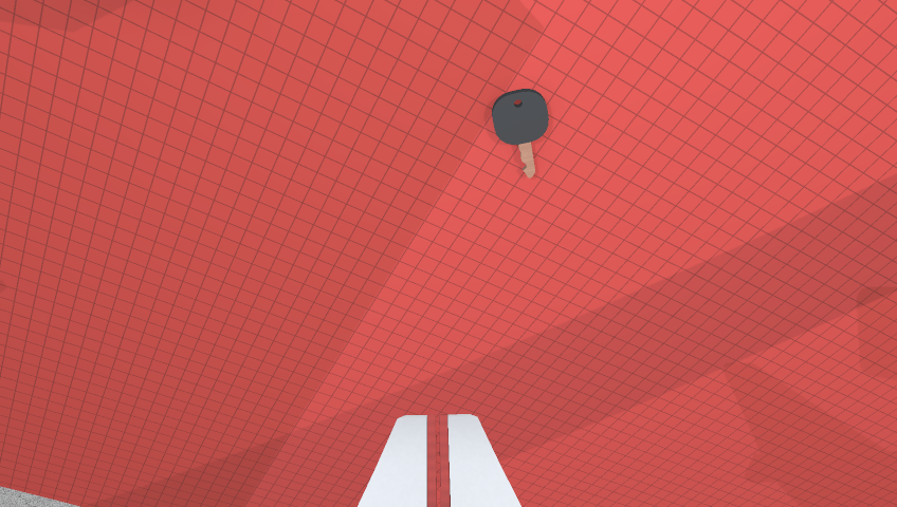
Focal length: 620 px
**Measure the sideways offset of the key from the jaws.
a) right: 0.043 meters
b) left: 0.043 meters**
a)

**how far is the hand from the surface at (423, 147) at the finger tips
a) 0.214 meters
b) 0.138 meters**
a)

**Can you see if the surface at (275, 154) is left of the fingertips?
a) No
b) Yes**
b)

